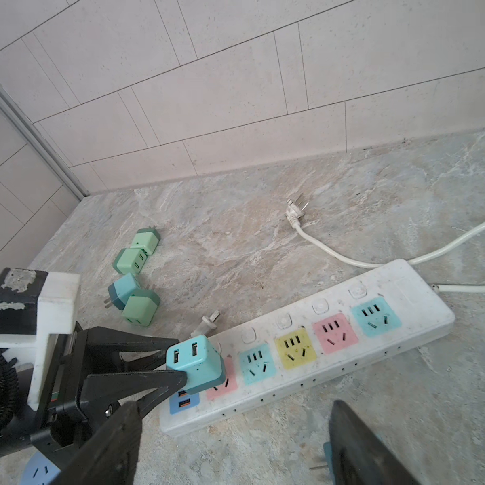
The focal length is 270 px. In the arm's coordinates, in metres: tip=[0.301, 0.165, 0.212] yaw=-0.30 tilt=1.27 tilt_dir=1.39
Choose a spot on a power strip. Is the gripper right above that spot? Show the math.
Power strip: at (378, 315)
Going straight down, the gripper lands: below the image
Gap right in the image ≈ 0.090 m
Gap up in the image ≈ 0.124 m
Image right, in the arm's axes = (cos(yaw), sin(yaw)) = (cos(-0.30), sin(-0.30)) = (0.955, -0.296)
Image up, in the arm's axes = (-sin(yaw), cos(yaw)) = (0.296, 0.955)
Move = gap right * image right + gap up * image up = 0.090 * (0.955, -0.296) + 0.124 * (0.296, 0.955) = (0.123, 0.092) m
Goal = tip + move = (0.301, 0.165) + (0.123, 0.092) = (0.424, 0.257) m
Length of the move = sqrt(0.123^2 + 0.092^2) = 0.154 m
Lined up (within 0.02 m)? 0.154 >= 0.02, so no
